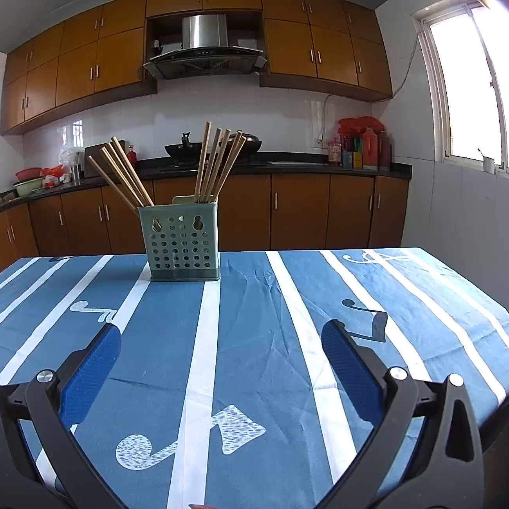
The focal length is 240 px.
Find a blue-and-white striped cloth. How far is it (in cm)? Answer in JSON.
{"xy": [221, 403], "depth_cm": 20.7}
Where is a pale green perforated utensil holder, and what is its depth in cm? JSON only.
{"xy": [179, 232], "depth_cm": 40.3}
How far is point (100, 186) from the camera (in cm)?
146.9
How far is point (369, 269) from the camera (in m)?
0.454
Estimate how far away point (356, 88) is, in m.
1.388
